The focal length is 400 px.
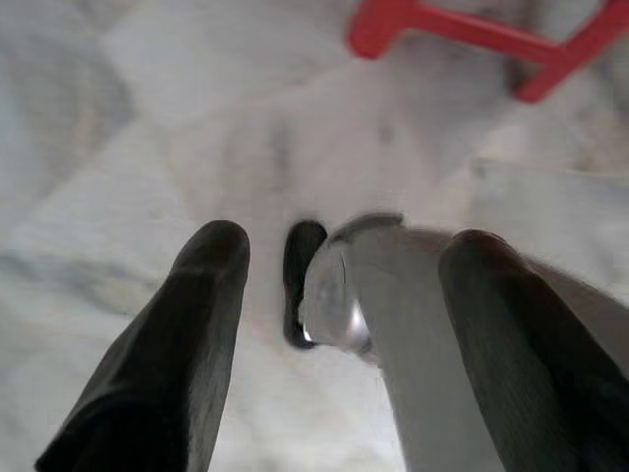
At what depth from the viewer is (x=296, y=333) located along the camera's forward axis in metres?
0.633

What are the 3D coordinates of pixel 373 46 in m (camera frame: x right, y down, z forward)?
(0.087, -0.294, 0.620)

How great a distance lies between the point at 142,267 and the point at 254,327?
0.195m

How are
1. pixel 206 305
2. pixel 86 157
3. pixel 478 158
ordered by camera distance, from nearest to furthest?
pixel 206 305 < pixel 86 157 < pixel 478 158

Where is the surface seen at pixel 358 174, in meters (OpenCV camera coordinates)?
(0.065, -0.099, 0.642)

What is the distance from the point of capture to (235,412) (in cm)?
63.2

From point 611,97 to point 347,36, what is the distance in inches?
20.82

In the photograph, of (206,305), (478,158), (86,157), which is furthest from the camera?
(478,158)

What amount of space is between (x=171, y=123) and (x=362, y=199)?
0.318 metres

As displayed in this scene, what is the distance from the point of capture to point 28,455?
625mm

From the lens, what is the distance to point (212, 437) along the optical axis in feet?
0.244

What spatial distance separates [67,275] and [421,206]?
0.561 meters

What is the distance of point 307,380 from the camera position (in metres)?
0.639

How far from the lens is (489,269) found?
0.273 feet

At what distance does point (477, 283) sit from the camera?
8.5 cm

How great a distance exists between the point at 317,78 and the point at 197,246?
604mm

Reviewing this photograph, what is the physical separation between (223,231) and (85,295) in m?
0.621

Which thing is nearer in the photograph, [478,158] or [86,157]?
[86,157]

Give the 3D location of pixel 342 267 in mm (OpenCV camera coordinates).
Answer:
(17, 21, 278)

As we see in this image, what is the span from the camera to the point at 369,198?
644 mm

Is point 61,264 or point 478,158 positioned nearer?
point 61,264

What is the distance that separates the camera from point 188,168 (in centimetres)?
62.2

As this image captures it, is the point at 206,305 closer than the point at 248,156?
Yes
